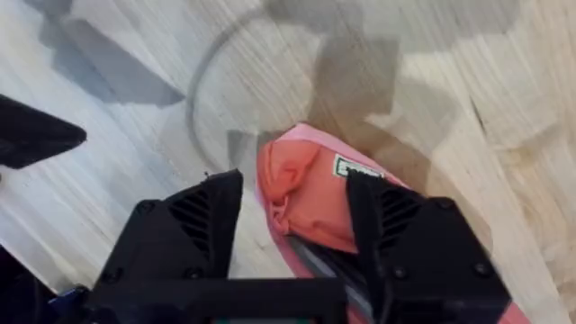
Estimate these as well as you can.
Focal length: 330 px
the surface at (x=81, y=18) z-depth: 0.241 m
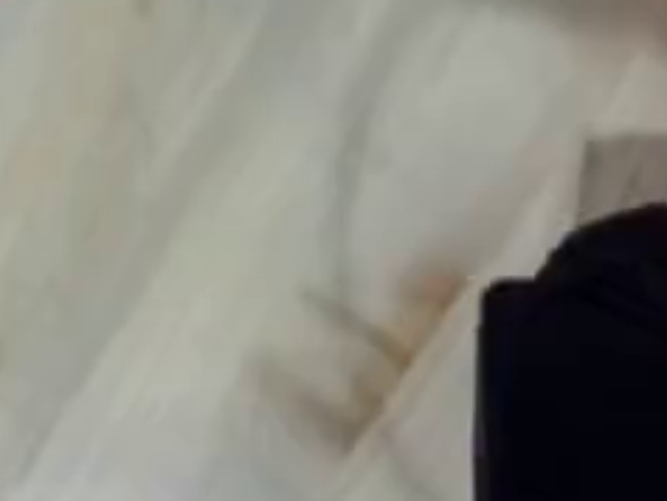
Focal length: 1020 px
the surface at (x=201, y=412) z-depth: 0.373 m
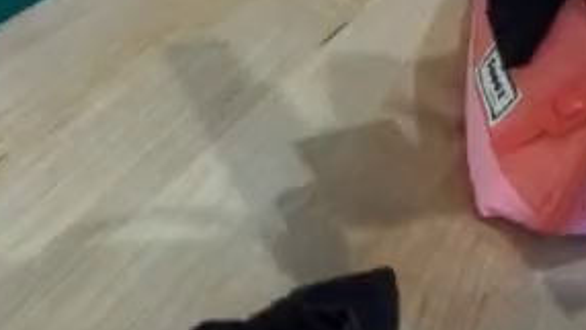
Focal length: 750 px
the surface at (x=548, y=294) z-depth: 0.308 m
